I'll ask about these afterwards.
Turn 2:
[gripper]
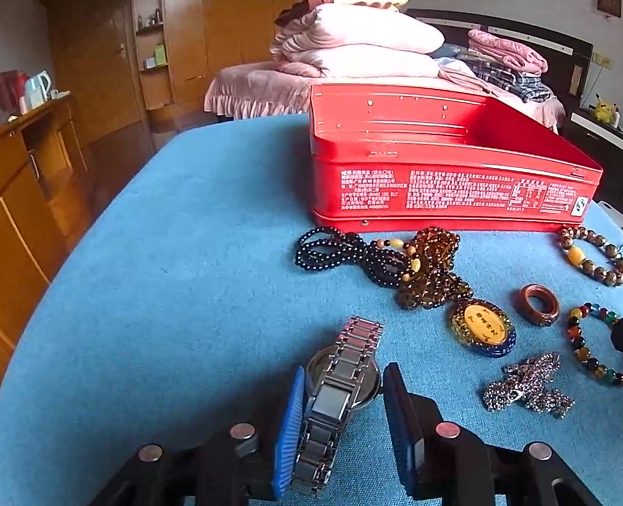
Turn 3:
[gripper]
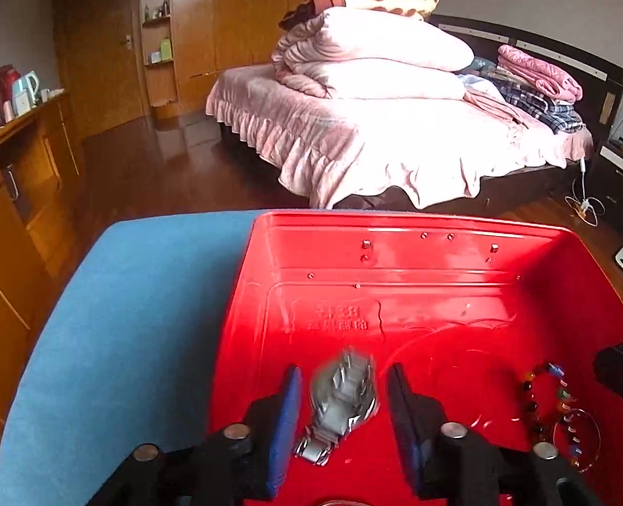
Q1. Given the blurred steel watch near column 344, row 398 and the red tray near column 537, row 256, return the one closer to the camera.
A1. the blurred steel watch

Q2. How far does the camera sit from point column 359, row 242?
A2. 21.4 centimeters, roughly.

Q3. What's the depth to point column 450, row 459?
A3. Estimated at 5.9 centimeters.

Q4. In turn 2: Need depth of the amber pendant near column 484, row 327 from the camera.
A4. 14.0 centimeters or so.

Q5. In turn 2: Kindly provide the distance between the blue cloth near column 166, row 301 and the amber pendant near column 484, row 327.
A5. About 18.4 centimeters.

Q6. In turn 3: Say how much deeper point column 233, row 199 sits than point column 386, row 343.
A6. Estimated 125.2 centimeters.

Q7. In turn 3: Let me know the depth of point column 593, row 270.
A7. It's roughly 16.1 centimeters from the lens.

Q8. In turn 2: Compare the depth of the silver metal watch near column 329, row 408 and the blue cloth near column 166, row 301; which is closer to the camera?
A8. The silver metal watch is closer.

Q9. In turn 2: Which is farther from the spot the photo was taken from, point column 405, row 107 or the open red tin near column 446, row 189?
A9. Point column 405, row 107 is farther.

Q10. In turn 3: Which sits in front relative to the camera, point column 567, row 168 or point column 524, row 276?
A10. Point column 524, row 276 is in front.

